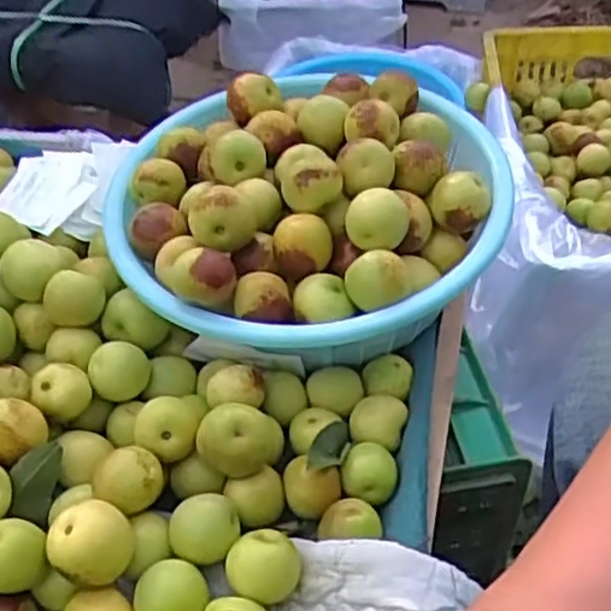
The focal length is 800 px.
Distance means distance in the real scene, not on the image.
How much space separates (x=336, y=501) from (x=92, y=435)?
14.9 cm

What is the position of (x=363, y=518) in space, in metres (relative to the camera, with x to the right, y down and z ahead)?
(0.031, 0.115, 0.430)

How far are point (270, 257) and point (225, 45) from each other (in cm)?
97.1

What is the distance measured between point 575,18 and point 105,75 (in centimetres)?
120.4

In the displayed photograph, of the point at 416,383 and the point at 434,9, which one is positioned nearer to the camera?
the point at 416,383

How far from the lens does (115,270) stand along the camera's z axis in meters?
0.52

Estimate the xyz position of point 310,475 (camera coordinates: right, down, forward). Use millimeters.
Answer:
(3, 94, 441)

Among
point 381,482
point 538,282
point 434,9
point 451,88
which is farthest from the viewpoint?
point 434,9

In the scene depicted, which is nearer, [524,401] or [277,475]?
[277,475]

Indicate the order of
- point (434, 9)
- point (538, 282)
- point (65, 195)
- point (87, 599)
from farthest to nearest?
point (434, 9)
point (538, 282)
point (65, 195)
point (87, 599)

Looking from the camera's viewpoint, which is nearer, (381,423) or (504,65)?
(381,423)

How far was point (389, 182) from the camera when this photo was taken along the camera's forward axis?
52.5cm

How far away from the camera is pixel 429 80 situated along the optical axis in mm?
1138

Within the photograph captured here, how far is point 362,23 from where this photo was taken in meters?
1.26

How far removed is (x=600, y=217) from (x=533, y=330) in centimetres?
19.5

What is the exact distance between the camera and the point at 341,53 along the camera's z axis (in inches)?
45.37

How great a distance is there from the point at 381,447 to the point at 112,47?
0.86 m

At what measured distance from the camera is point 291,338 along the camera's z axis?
462mm

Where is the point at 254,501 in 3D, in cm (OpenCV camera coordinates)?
(-2.8, 11.0, 44.6)

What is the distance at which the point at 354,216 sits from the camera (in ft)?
1.59

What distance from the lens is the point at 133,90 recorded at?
44.47 inches

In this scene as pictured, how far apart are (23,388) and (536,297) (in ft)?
1.55

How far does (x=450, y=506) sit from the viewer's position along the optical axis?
1.811 ft
